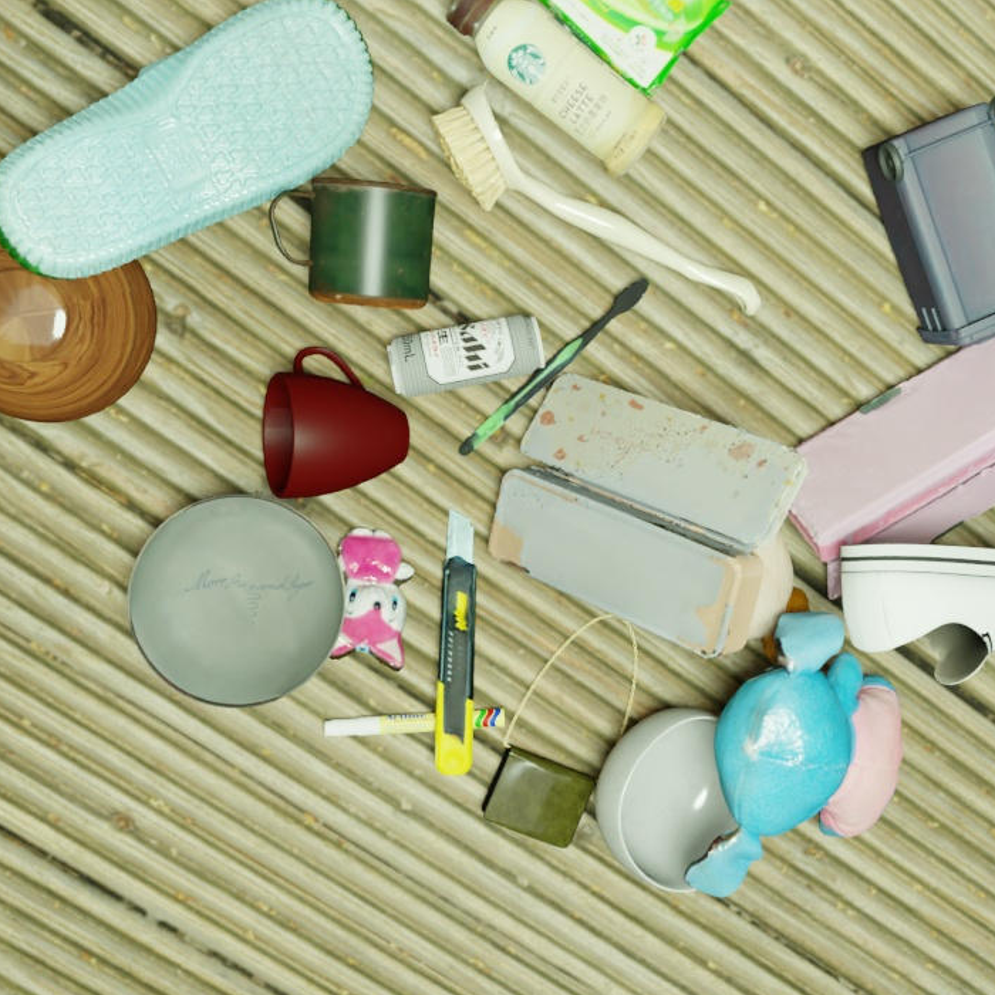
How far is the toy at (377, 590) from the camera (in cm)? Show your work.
Opposite edges: (380, 530), (367, 653)
Real size ≈ 9.0 cm
Apparent size = √((380 − 367)² + (653 − 530)²) = 124 px
Focal length ≈ 1300 px
Depth = focal length × real size / apparent size = 1300 × 9.0 / 124 = 94.4 cm
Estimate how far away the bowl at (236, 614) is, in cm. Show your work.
Opposite edges: (127, 597), (345, 597)
Real size ≈ 15.4 cm
Apparent size = 345 − 127 = 218 px
Depth = focal length × real size / apparent size = 1300 × 15.4 / 218 = 91.8 cm
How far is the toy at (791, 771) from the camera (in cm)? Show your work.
Opposite edges: (786, 613), (728, 896)
Real size ≈ 21.3 cm
Apparent size = √((786 − 728)² + (896 − 613)²) = 289 px
Depth = focal length × real size / apparent size = 1300 × 21.3 / 289 = 95.8 cm
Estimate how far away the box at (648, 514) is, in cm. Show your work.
Opposite edges: (501, 478), (794, 587)
Real size ≈ 21.7 cm
Apparent size = √((794 − 501)² + (587 − 478)²) = 313 px
Depth = focal length × real size / apparent size = 1300 × 21.7 / 313 = 90.1 cm
